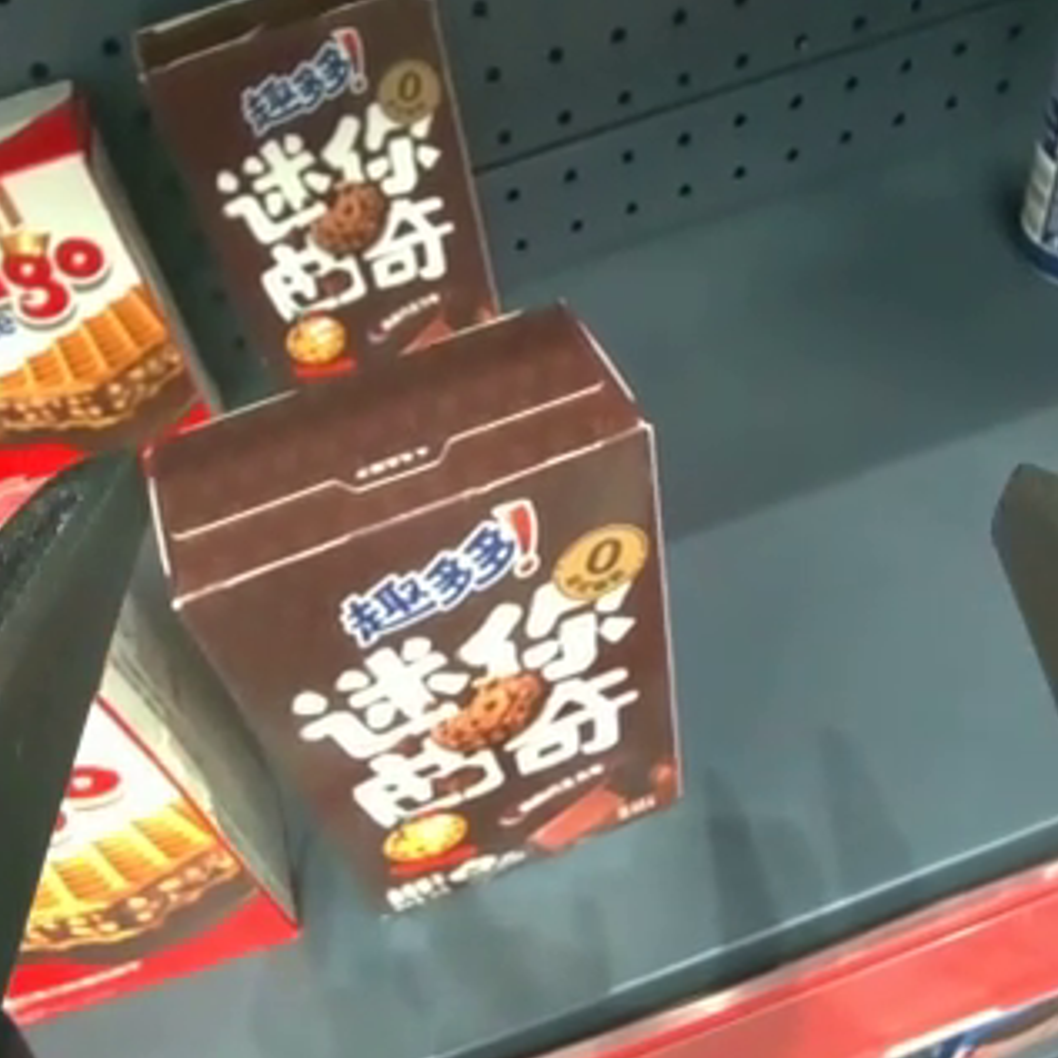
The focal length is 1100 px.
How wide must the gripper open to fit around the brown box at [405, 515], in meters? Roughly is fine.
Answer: 0.09 m or so.
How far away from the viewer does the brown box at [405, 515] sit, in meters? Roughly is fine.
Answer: Roughly 0.20 m from the viewpoint.
